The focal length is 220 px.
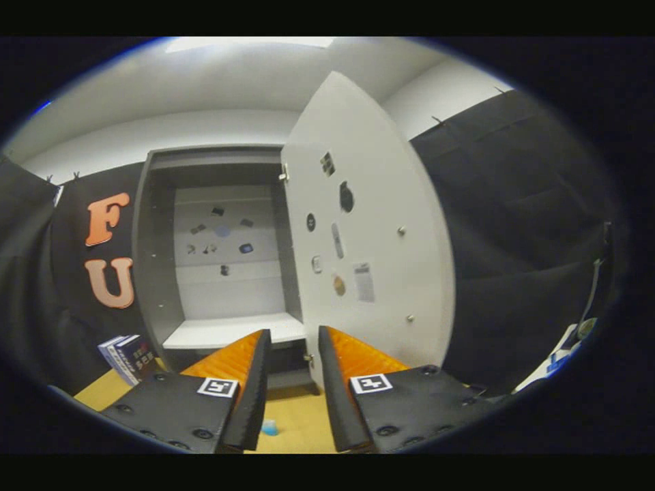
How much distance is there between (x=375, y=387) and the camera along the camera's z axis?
0.072 metres

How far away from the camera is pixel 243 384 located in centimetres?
7.1

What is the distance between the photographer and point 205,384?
0.201 feet

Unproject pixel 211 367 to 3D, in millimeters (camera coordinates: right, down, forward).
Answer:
(-53, 67, 80)

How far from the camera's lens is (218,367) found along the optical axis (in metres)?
0.082

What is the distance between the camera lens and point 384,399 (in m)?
0.063

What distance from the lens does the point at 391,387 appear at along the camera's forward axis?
70 mm

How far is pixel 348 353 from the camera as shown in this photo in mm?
110

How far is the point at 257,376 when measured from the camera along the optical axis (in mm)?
79
